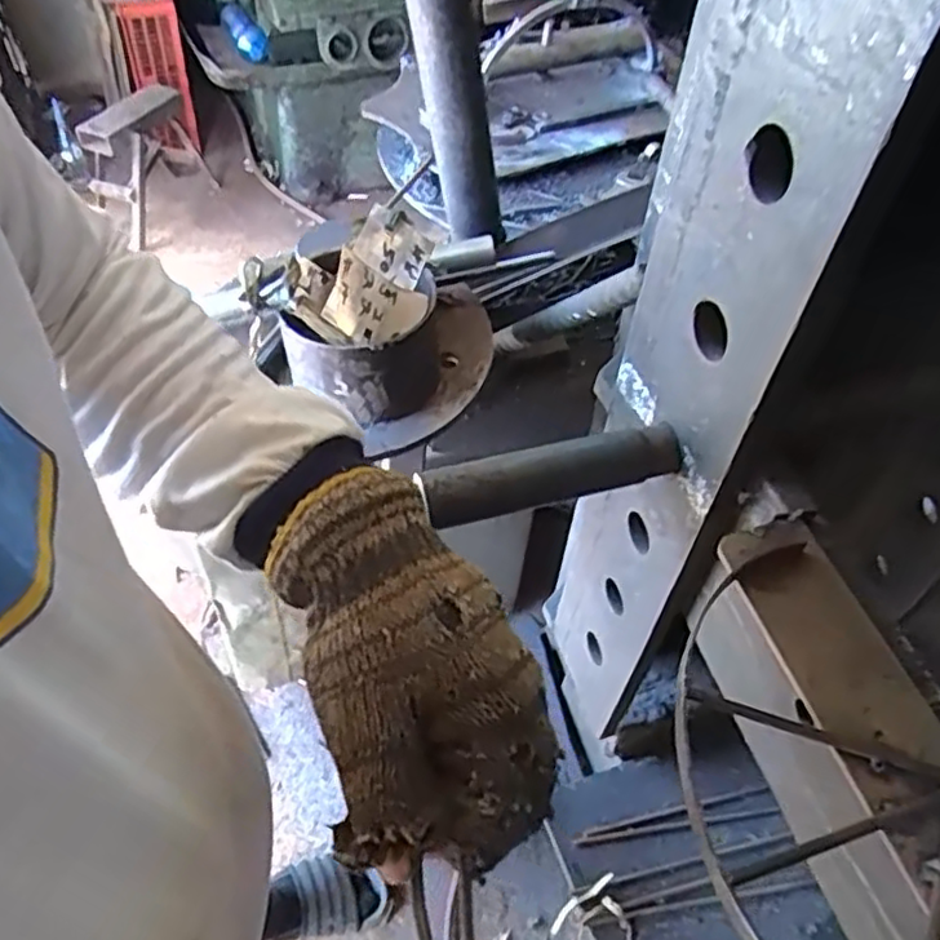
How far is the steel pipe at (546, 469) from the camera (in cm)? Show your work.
Edges: (424, 502), (679, 446)
Actual size: about 15.6 cm
Apparent size = sqrt((679 - 424)^2 + (502 - 446)^2) = 261 px
Focal length: about 790 px
Depth = focal length * actual size / apparent size = 790 * 15.6 / 261 = 47.2 cm
